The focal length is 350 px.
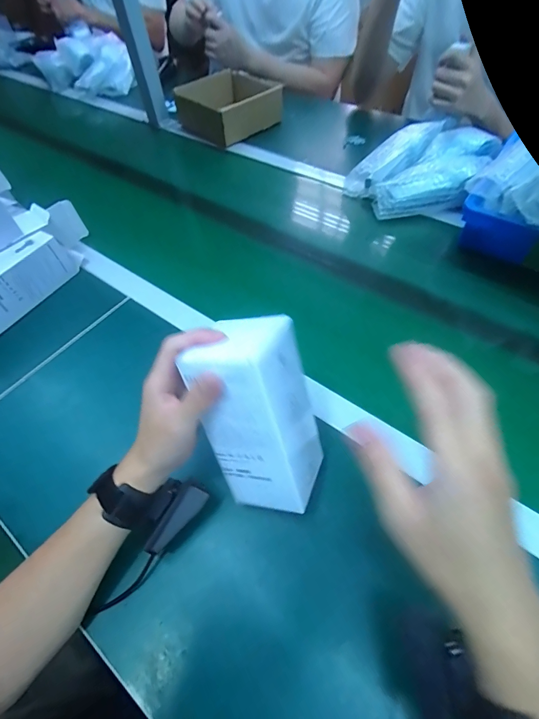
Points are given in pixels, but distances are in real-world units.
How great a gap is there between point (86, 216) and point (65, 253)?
47.8cm

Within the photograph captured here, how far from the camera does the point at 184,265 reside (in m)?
1.00

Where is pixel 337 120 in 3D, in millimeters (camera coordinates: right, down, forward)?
(181, -632, 923)

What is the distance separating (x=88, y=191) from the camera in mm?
922

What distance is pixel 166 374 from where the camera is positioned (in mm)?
284

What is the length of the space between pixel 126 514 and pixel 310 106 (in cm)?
100.9

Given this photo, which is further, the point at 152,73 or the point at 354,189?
the point at 152,73

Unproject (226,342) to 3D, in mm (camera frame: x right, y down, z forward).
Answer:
(-34, -14, 278)

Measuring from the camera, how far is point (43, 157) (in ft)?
2.94

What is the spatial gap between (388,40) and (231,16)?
2.110ft

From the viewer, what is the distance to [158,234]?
952 mm

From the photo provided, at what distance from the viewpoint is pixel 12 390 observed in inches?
18.62

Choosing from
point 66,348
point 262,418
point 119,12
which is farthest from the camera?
point 119,12

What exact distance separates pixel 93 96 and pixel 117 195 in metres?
0.42

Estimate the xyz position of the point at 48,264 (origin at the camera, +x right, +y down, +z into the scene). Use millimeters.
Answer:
(-346, -148, 546)

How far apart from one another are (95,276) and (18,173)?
0.61m

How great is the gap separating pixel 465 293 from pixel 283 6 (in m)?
0.97

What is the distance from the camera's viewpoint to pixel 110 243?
3.274 ft

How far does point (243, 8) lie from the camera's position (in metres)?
1.09

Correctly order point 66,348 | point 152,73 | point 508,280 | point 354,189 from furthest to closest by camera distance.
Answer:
point 152,73
point 354,189
point 508,280
point 66,348

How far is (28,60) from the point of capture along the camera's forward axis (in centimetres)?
123.0

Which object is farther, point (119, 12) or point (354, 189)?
point (119, 12)
